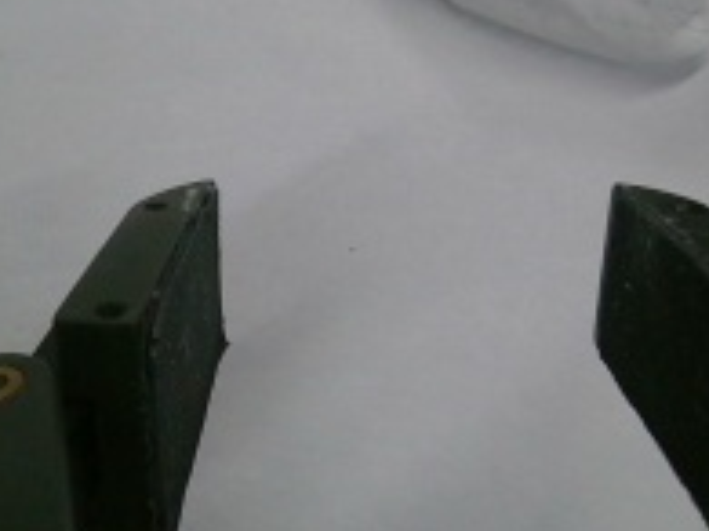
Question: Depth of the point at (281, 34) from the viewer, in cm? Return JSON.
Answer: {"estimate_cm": 17.9}

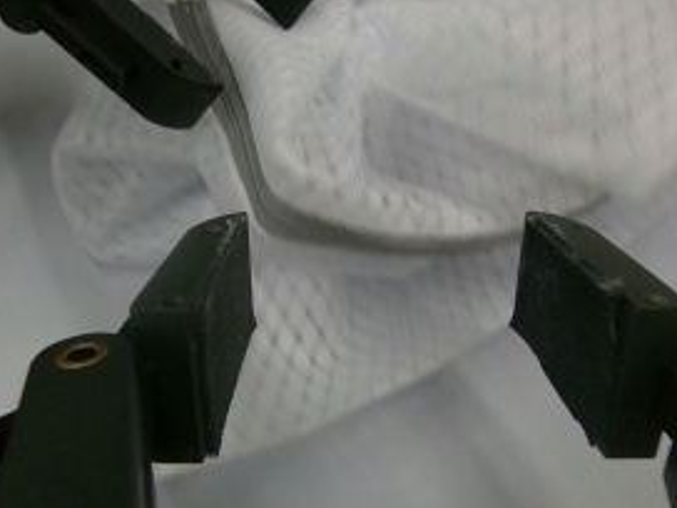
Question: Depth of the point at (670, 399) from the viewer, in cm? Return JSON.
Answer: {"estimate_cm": 6.9}

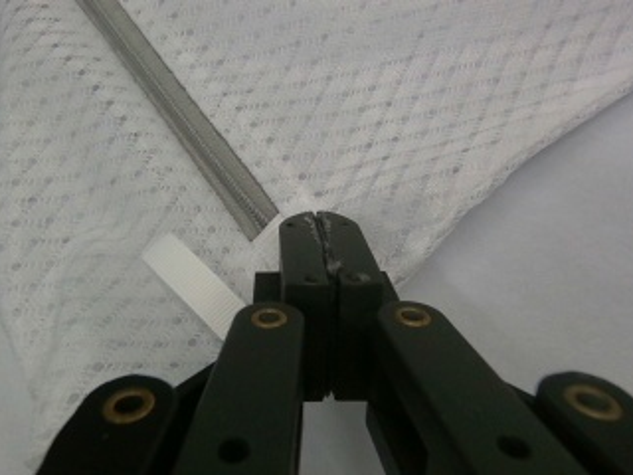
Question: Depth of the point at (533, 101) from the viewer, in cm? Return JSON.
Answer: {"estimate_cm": 12.9}

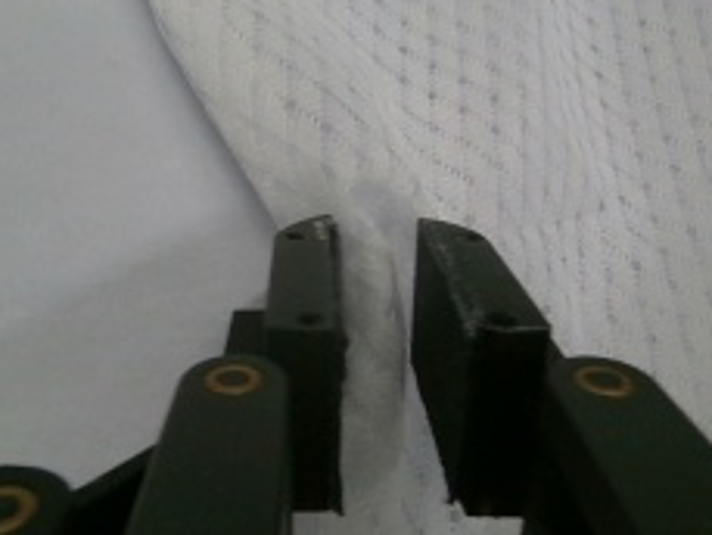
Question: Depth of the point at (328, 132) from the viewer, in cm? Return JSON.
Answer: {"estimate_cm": 11.3}

